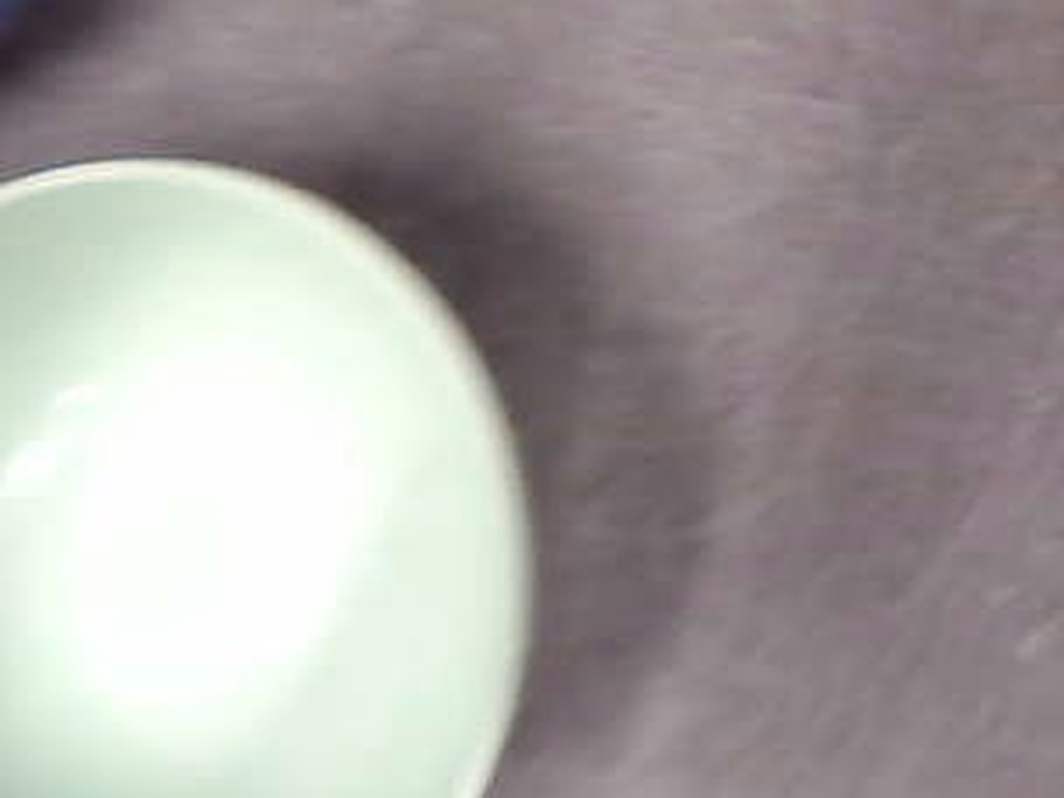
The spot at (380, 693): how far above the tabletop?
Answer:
It's 17mm up.
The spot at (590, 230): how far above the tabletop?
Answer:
Its height is 0mm.
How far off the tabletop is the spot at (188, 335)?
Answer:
Its height is 20mm.
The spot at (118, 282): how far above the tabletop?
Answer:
Its height is 31mm.
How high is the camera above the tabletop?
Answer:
It's 270mm up.
